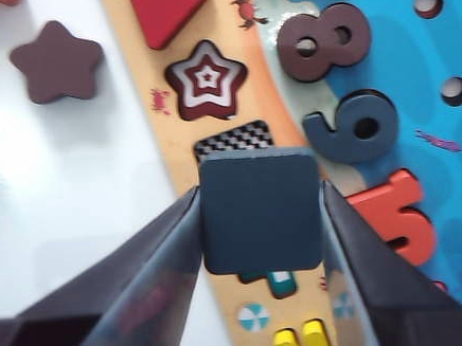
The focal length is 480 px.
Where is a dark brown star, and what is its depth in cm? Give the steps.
Position in the image: (58, 61)
Edges: (43, 28), (78, 97)
Span in pixels = sqrt((78 - 43)**2 + (97 - 28)**2) = 77 px
Physical span ~ 3.1 cm
Distance from the camera = focal length * physical span / span in pixels = 480 * 3.1 / 77 = 19.3 cm
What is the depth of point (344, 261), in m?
0.074
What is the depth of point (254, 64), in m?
0.212
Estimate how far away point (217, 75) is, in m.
0.217
